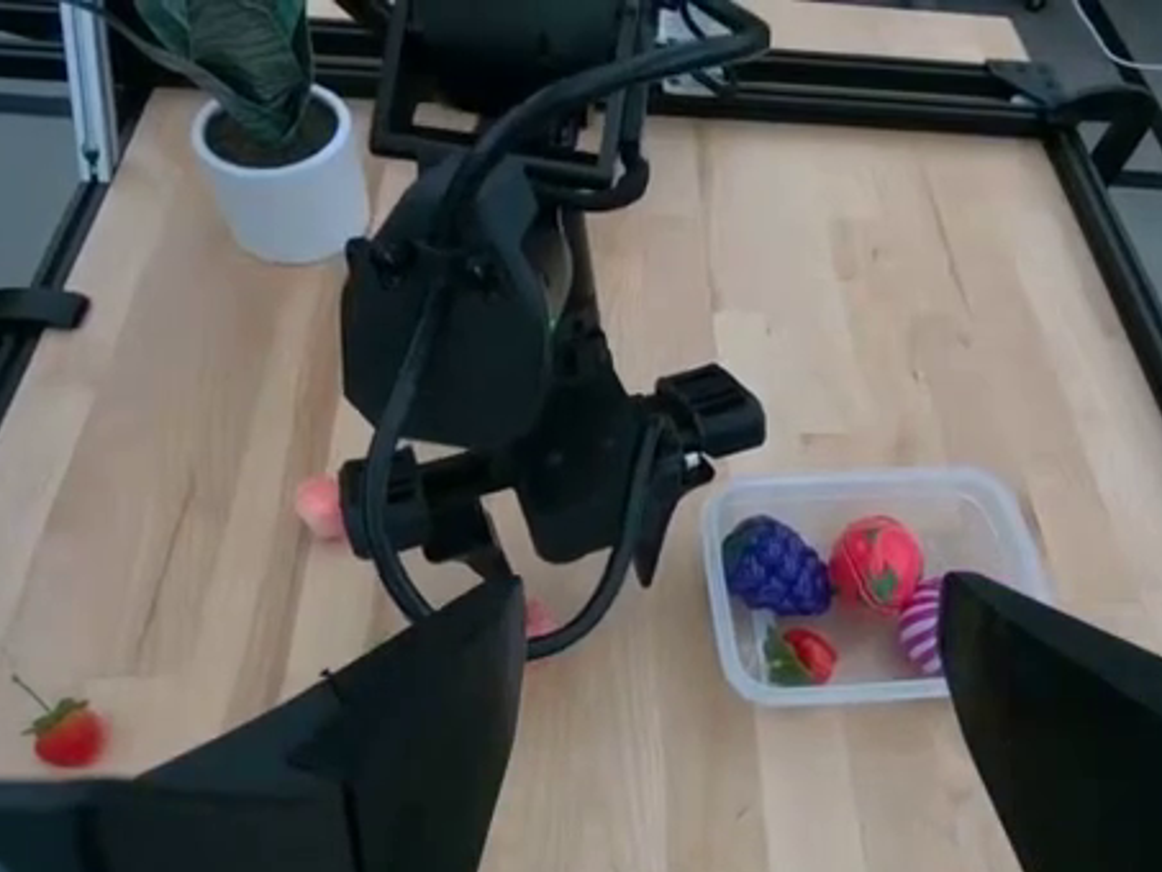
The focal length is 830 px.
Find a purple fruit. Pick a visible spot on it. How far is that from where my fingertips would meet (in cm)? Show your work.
Where the fingertips would meet: pixel (730, 606), depth ≈ 10.9 cm
Purple fruit: pixel (768, 560), depth ≈ 42.4 cm
Forward = object depth - fingertip depth = 42.4 - 10.9 = 31.5 cm
Right of the fingertips ≈ 5.0 cm
Down from the fingertips ≈ 3.0 cm
Straight-line distance = √(forward² + right² + down²) = √(31.5² + 5.0² + 3.0²) = 32.0 cm
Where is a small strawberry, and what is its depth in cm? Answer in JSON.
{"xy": [67, 732], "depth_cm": 37.5}
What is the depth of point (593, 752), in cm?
40.8
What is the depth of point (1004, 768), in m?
0.09
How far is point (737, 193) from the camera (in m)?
0.63
